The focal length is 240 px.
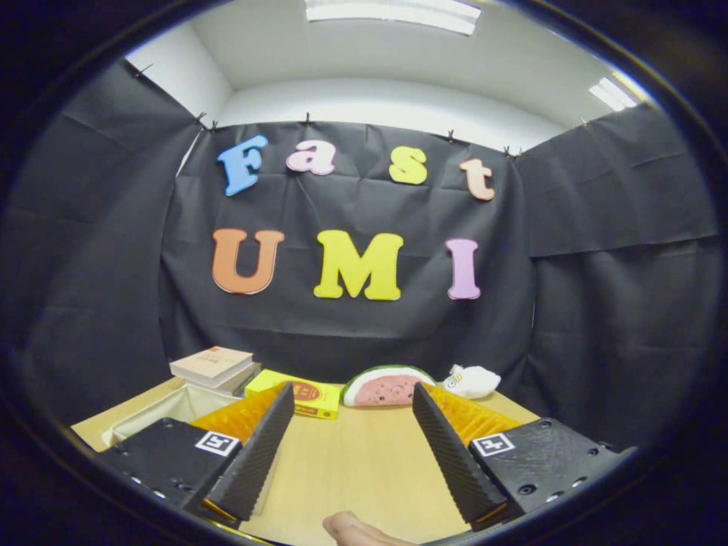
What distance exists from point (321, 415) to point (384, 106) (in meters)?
1.806

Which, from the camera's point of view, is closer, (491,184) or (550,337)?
(550,337)

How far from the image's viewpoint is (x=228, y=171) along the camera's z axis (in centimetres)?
104.0

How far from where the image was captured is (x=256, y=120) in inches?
44.31

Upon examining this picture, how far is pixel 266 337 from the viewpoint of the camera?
94.3 centimetres

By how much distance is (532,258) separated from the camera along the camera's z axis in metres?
1.096

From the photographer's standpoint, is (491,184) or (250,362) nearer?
(250,362)

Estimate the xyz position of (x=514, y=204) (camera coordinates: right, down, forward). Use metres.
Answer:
(0.855, -0.452, 1.147)

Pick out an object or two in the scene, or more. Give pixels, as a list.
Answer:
- tabletop (356, 462)

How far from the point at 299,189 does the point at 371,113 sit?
763mm

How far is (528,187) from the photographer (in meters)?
1.126

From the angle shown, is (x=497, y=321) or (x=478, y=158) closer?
(x=497, y=321)

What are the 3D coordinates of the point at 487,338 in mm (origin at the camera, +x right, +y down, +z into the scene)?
(592, 357, 1022)

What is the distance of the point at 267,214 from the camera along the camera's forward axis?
1034 mm

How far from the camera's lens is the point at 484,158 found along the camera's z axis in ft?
3.957

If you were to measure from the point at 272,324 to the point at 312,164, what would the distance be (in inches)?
34.94

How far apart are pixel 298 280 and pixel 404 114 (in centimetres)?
131.6

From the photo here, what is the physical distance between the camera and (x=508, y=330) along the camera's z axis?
102.4 centimetres
